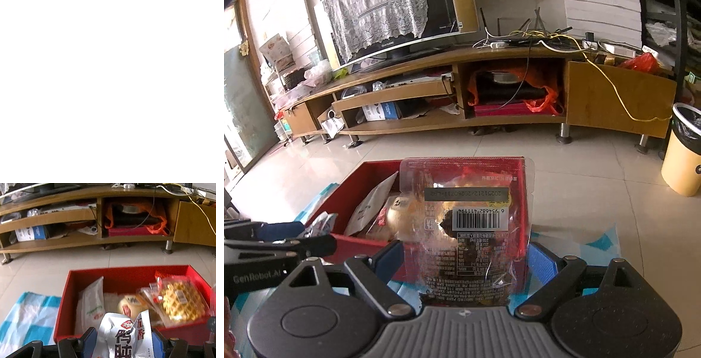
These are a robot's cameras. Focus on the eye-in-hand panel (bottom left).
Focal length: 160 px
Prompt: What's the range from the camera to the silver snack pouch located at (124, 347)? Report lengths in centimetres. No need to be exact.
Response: about 12 centimetres

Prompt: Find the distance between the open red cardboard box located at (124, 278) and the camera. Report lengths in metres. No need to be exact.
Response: about 0.35 metres

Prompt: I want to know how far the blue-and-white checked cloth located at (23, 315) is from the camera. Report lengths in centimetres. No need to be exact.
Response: about 32 centimetres

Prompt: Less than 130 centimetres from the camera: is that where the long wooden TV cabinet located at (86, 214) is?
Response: yep

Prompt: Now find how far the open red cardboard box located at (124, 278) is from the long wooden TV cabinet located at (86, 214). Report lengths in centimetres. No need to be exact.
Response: about 52 centimetres

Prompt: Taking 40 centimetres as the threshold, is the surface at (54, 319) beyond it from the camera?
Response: nope

